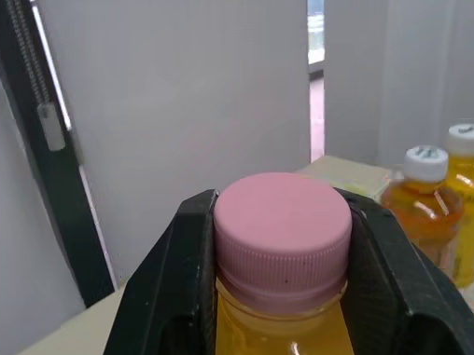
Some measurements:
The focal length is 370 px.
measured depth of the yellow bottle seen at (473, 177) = 30.2 cm
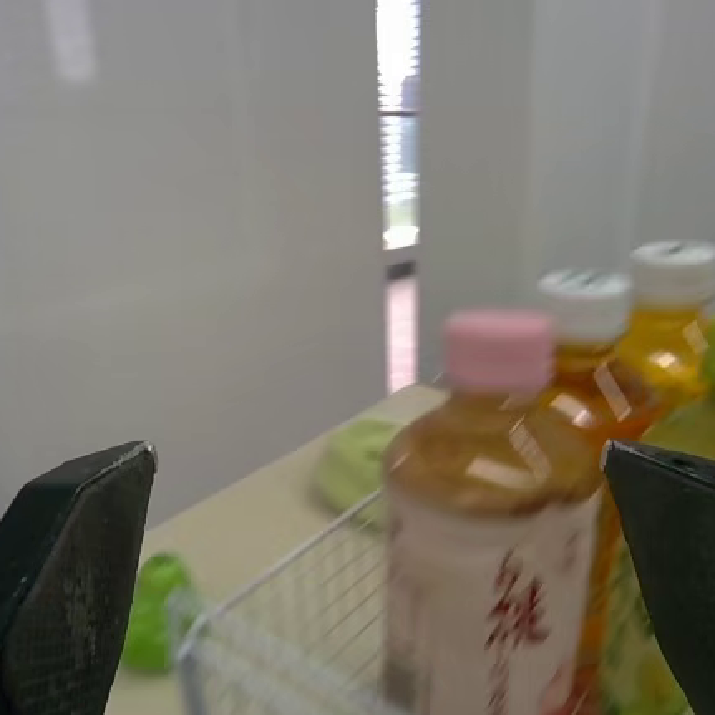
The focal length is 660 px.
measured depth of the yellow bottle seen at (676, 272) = 23.7 cm
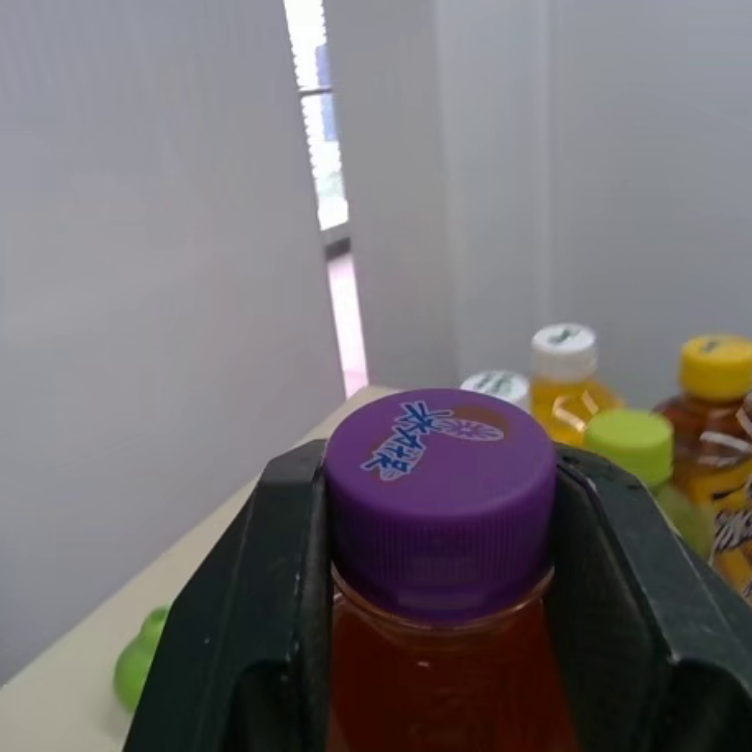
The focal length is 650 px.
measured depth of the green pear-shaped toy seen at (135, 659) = 48.0 cm
